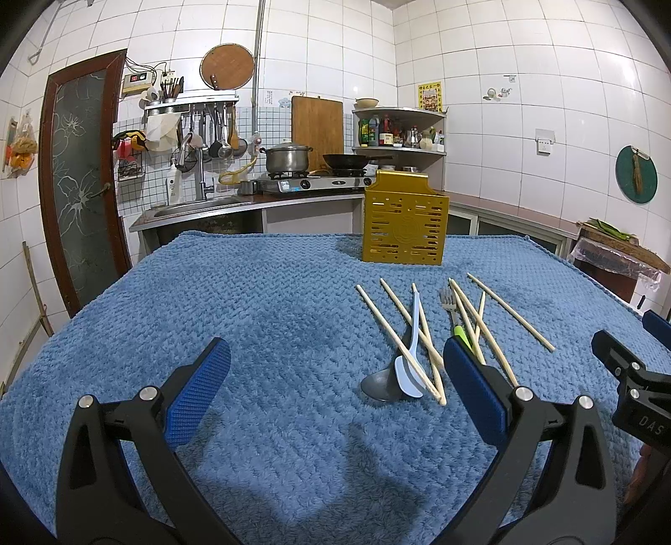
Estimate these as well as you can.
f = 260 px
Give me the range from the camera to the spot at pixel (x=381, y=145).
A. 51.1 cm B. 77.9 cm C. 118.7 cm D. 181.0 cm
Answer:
D
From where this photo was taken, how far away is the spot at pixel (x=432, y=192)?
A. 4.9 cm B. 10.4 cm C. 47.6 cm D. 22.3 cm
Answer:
C
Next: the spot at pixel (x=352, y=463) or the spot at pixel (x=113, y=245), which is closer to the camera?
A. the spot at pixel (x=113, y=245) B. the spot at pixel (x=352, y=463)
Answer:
B
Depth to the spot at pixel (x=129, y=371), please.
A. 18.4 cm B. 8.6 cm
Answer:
A
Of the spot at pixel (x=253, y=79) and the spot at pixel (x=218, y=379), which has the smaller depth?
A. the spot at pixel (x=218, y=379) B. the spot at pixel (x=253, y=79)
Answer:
A
